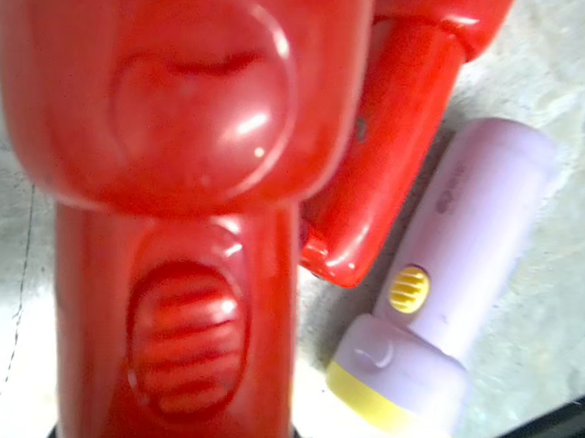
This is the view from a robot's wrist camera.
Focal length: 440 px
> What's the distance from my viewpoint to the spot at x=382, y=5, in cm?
Estimated at 17.3cm.
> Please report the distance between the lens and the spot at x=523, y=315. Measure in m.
Roughly 0.262m from the viewpoint.
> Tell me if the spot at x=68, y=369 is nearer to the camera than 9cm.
Yes
